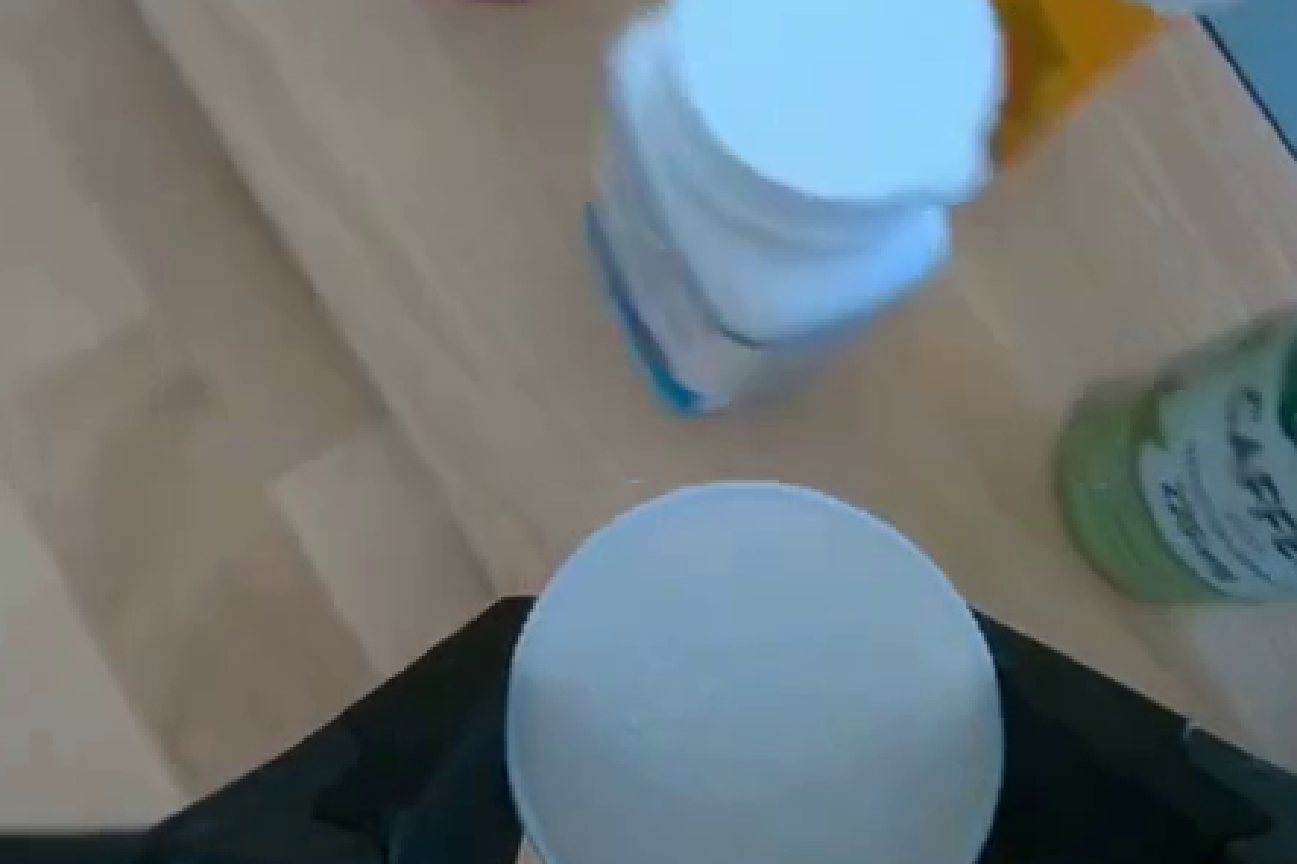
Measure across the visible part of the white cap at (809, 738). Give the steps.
True size ≈ 4.4 cm
Endpoints: (507, 738), (1002, 738)
Apparent size = 1002 - 507 = 495 px
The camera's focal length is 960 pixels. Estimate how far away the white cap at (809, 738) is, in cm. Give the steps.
Distance = focal length · true size / apparent size = 960 · 4.4 / 495 = 8.5 cm
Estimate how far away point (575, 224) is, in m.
0.188
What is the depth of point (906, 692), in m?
0.085
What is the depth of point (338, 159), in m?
0.183
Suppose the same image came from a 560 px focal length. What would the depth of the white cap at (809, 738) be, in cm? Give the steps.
Distance = focal length · true size / apparent size = 560 · 4.4 / 495 = 5.0 cm
